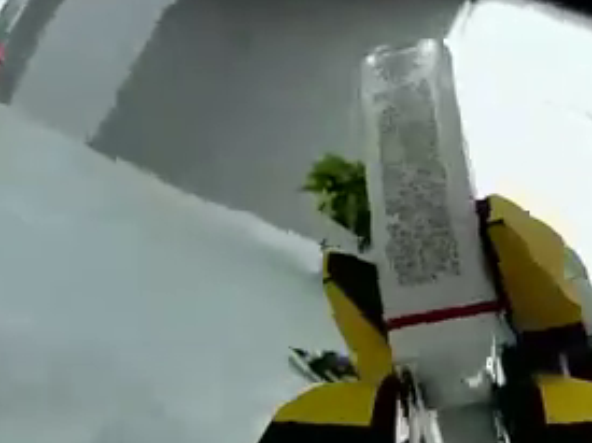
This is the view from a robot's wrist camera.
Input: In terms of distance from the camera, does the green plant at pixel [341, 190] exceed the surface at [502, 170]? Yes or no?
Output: No
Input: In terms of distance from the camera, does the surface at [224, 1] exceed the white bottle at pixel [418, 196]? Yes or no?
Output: Yes
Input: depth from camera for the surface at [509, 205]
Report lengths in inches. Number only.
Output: 4.0
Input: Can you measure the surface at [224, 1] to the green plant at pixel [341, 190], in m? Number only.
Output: 3.055
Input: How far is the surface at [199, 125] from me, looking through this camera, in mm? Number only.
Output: 3257
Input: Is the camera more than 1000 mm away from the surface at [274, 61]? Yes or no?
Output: Yes
